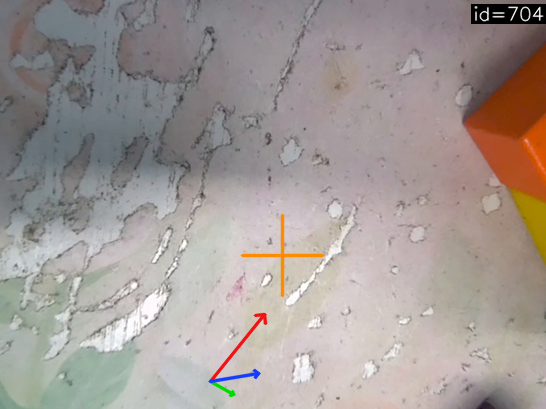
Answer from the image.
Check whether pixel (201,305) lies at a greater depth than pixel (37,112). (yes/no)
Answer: yes
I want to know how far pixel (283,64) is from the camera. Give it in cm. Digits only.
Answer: 14.0
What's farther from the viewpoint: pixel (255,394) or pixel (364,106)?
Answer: pixel (255,394)
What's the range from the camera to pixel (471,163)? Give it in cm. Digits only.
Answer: 16.4
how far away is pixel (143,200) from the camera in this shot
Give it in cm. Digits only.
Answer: 14.3
